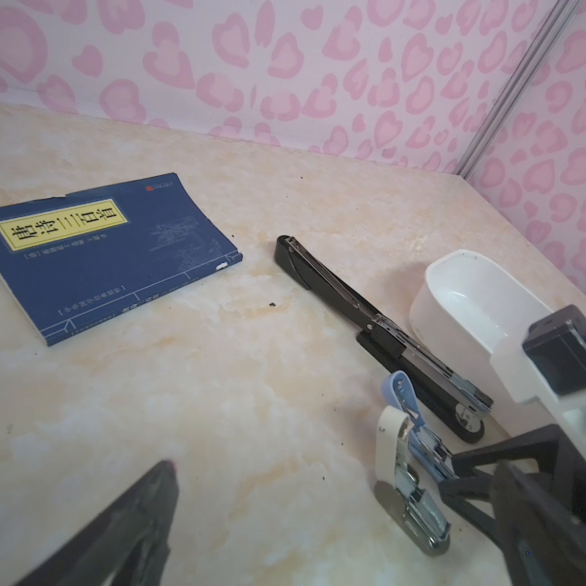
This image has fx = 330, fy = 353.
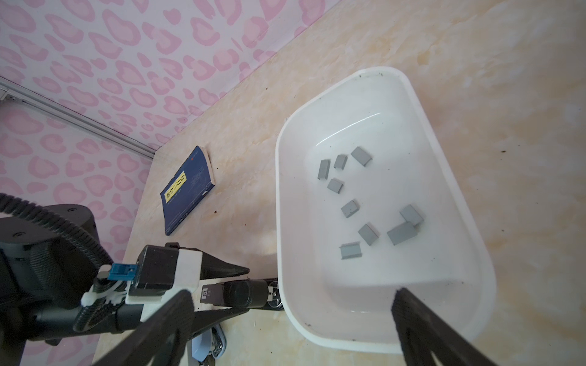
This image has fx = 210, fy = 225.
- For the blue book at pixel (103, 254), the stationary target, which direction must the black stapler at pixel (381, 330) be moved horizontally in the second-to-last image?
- left
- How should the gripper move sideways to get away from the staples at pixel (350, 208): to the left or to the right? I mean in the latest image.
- left
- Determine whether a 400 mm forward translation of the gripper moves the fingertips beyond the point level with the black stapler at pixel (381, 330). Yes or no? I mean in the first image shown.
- yes
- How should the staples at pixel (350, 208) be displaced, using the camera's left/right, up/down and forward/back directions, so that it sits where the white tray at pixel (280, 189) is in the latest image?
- 84 mm to the left / 21 mm up / 2 mm back
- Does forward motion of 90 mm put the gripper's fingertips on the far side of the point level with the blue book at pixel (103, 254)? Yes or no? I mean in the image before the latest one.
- no
